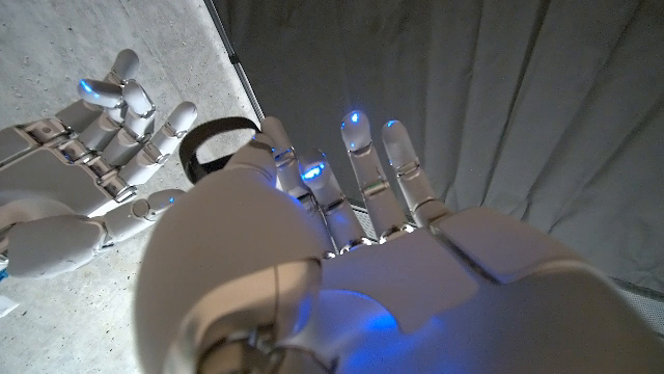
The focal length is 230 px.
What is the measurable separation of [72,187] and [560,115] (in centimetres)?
72.1

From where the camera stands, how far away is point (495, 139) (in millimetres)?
530

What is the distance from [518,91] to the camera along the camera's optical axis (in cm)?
45.5

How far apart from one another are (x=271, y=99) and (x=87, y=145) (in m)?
0.64

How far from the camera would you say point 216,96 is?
2.482 feet

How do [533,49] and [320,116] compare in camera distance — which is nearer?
[533,49]

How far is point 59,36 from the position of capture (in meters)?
0.45

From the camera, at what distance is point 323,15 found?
0.54 m

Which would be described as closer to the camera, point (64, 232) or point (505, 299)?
point (505, 299)

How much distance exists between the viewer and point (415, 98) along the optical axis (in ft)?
1.83

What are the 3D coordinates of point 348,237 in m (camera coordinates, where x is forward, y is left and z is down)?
(0.117, -0.011, 0.021)

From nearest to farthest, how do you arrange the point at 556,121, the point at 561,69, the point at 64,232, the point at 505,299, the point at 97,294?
the point at 505,299 < the point at 64,232 < the point at 561,69 < the point at 556,121 < the point at 97,294

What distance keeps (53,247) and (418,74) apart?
60.8cm

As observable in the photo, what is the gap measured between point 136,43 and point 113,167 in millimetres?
533

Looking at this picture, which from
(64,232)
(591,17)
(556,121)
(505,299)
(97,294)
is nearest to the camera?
(505,299)

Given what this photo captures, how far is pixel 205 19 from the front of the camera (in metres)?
0.68

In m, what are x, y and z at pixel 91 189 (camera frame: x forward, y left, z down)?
(0.197, 0.201, -0.003)

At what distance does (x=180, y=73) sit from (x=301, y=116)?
0.36 m

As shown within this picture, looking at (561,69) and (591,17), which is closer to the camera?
(591,17)

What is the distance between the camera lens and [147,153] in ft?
0.68

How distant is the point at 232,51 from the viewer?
28.91 inches

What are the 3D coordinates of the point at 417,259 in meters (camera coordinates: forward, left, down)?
(0.064, -0.025, 0.017)

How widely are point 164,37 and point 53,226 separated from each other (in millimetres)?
626
